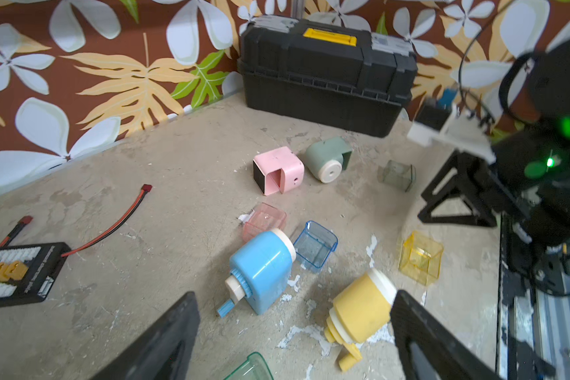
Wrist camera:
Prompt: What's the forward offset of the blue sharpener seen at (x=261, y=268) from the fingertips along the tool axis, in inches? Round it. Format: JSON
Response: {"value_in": 4}

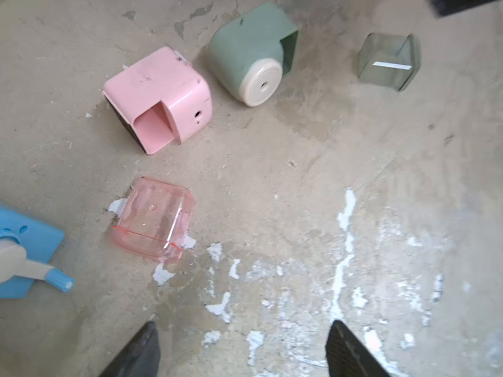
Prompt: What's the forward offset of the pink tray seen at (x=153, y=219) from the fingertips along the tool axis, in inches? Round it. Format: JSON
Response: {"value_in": 6}

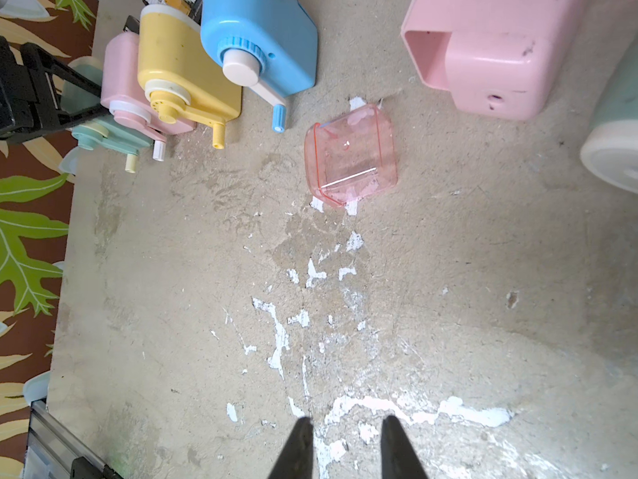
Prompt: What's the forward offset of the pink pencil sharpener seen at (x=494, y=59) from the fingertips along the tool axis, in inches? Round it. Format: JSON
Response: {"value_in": 4}

